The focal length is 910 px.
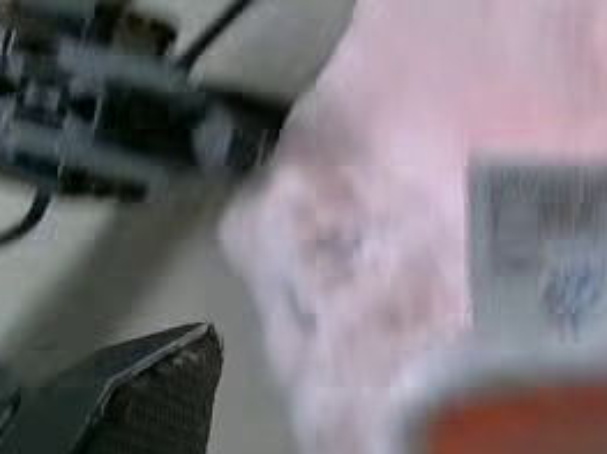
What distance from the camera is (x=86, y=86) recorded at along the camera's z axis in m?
0.262

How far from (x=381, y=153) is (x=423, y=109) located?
17 mm

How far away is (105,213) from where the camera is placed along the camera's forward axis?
0.388 meters

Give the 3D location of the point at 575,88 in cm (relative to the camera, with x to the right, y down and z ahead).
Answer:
(5.2, -2.7, 17.0)

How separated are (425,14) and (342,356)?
78 mm

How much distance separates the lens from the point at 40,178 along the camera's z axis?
281 millimetres

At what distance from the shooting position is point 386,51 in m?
0.220

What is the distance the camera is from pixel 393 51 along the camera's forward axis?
0.714 ft

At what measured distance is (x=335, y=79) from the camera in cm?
23.9

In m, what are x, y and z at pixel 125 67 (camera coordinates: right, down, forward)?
(-0.046, -0.043, 0.259)

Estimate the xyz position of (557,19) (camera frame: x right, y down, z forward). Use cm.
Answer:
(4.8, -4.0, 17.0)

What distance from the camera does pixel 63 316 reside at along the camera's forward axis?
0.372 m

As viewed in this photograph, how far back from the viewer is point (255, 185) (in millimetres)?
249

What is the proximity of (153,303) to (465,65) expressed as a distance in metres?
0.168

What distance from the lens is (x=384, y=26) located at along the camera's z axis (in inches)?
8.65
